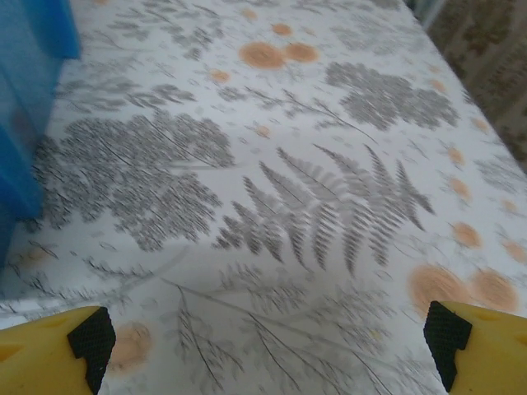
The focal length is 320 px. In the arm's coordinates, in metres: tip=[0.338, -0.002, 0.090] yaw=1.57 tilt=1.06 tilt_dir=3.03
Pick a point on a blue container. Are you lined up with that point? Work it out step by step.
Blue container: pixel (39, 36)
Where the gripper would land if it went straight down: (240, 360)
Gap right in the image ~ -0.133 m
Gap up in the image ~ 0.168 m
Image right, in the arm's axes = (cos(yaw), sin(yaw)) = (cos(1.57), sin(1.57)) = (0.001, 1.000)
Image up, in the arm's axes = (-sin(yaw), cos(yaw)) = (-1.000, 0.001)
Move = gap right * image right + gap up * image up = -0.133 * (0.001, 1.000) + 0.168 * (-1.000, 0.001) = (-0.168, -0.133) m
Goal = tip + move = (0.338, -0.002) + (-0.168, -0.133) = (0.170, -0.135) m
Length of the move = sqrt((-0.168)**2 + (-0.133)**2) = 0.214 m
Lined up (within 0.02 m)? 0.214 >= 0.02, so no
